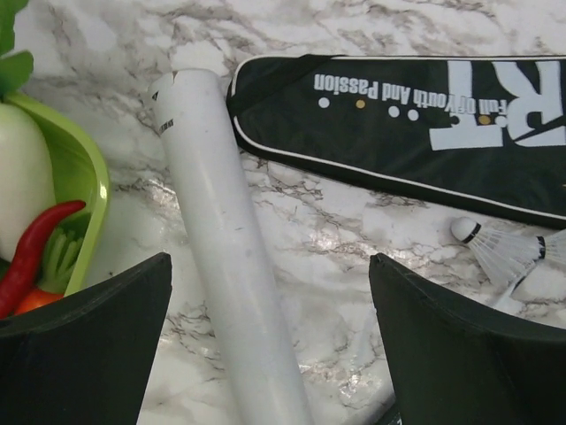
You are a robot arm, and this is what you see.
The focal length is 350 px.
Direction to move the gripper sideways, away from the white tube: right.
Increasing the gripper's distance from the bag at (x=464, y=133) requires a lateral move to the left.
